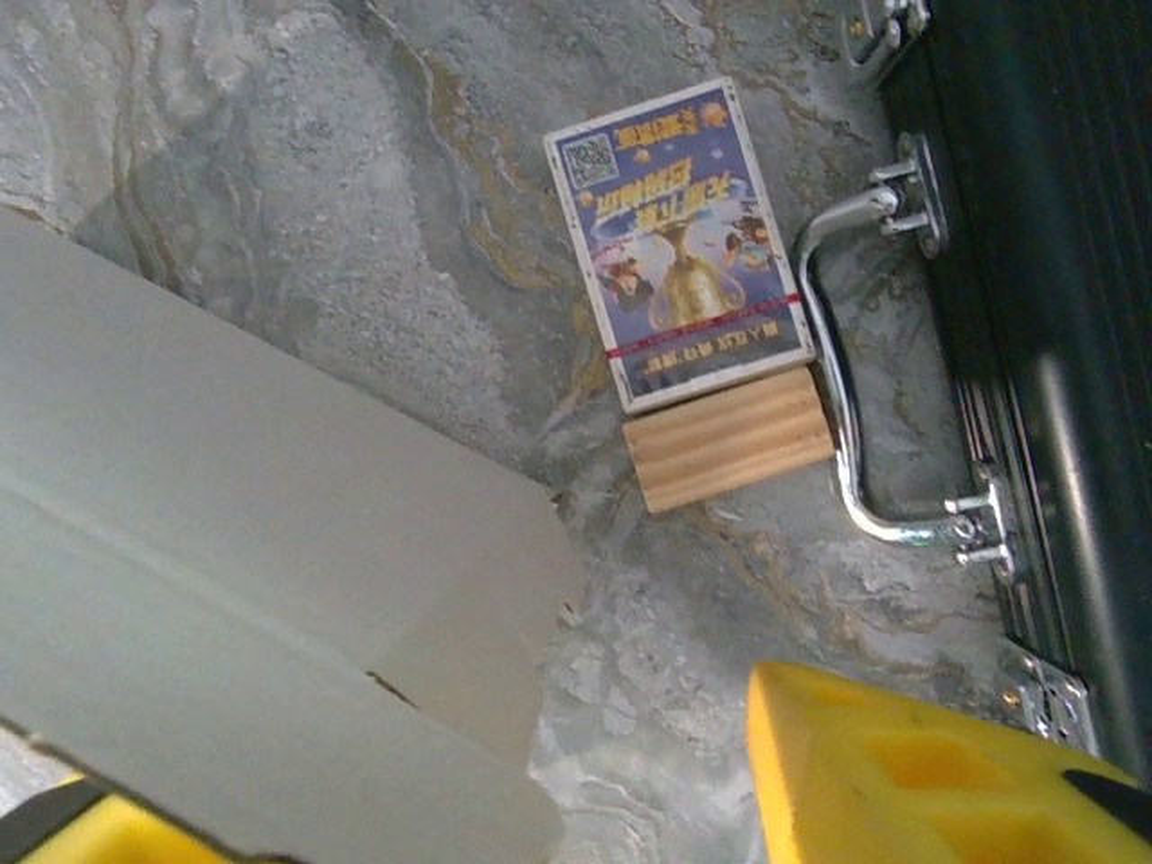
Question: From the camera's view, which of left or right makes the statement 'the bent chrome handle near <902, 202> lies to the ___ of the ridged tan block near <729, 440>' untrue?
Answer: left

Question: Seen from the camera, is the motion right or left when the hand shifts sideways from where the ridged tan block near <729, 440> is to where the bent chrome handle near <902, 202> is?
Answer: right

